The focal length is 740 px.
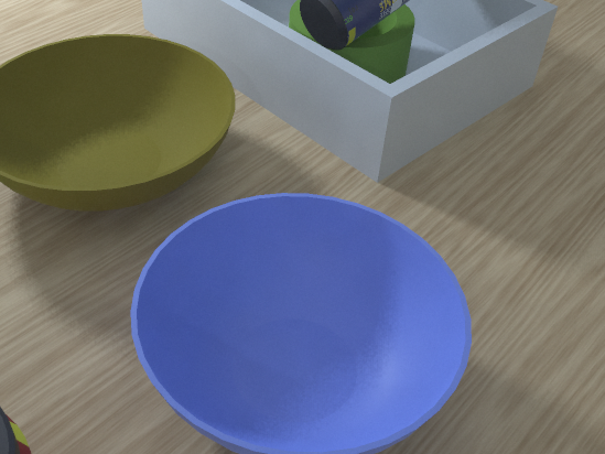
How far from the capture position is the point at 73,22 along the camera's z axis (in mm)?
703

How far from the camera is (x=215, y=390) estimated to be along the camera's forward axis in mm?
407

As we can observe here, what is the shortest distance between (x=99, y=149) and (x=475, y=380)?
32.0 cm

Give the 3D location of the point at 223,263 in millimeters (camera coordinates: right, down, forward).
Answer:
(-48, 22, 445)

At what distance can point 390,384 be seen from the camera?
1.352 ft

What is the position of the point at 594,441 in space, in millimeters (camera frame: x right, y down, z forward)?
(155, 114, 409)

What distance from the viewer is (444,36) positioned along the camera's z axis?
0.69 m

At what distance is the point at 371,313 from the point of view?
0.45 meters

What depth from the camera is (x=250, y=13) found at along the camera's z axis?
0.58 m

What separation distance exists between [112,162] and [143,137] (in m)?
0.04

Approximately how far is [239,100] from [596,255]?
0.30 metres

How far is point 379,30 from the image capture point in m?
0.67

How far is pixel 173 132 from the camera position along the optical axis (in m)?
0.57

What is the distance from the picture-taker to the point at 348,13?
0.55m

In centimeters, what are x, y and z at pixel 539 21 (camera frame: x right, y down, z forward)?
(18.6, -16.2, 59.9)

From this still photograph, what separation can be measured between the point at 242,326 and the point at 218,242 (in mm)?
52
